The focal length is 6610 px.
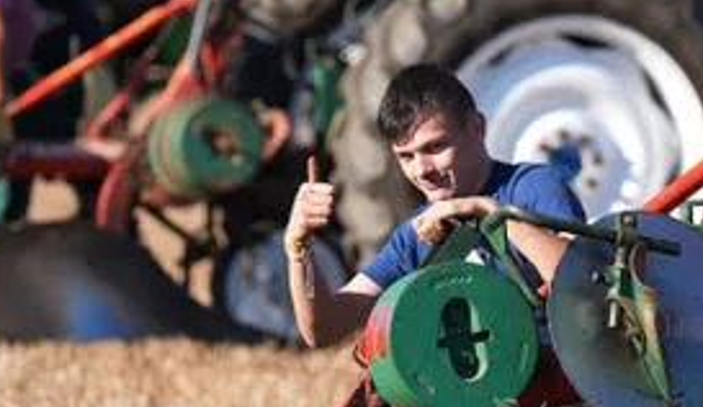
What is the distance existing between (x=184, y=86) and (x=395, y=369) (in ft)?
35.8

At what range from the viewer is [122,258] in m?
19.1

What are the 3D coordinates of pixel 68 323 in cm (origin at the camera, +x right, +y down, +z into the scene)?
(-81, 34, 1892)

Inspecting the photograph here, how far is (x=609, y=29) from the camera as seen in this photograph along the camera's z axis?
66.1 ft

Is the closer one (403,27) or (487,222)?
(487,222)

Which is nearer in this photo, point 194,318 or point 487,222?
point 487,222

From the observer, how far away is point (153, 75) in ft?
76.9

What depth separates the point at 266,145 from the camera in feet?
65.7

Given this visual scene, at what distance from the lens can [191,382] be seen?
1783 cm

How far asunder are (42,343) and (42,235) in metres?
0.32

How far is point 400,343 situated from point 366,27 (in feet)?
34.4

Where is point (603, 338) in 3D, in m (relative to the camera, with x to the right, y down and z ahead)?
(0.37, 0.20, 9.59)

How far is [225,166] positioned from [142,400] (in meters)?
2.38

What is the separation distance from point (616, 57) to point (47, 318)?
2.27 metres

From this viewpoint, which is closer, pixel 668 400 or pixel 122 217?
pixel 668 400

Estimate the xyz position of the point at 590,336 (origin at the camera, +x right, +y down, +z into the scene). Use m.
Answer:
(0.35, 0.19, 9.56)

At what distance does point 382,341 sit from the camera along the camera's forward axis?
9499 mm

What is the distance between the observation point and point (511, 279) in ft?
31.9

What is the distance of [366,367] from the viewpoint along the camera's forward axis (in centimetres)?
970

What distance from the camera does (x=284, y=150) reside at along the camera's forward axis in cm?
2012

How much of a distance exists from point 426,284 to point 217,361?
909 centimetres
